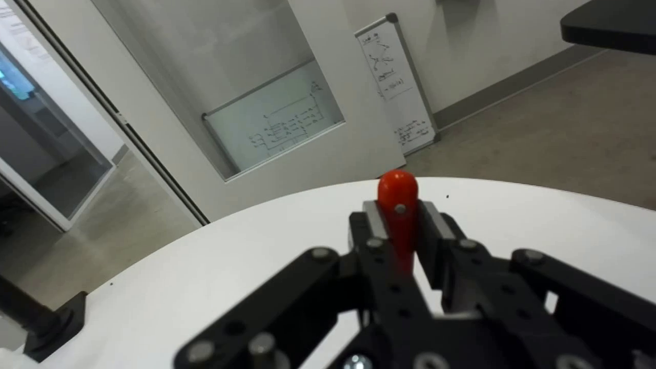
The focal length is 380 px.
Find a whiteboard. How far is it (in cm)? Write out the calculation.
Position in the image: (396, 87)
Opposite edges: (374, 22), (423, 146)
Size in the image = √((423 − 374)² + (146 − 22)²) = 133 px
Physical size ≈ 61.6 cm
Depth = focal length × physical size ÷ size in the image = 380 × 61.6 ÷ 133 = 176.0 cm
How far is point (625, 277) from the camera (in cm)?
22.5
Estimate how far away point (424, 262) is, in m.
0.145
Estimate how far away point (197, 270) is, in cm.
44.9
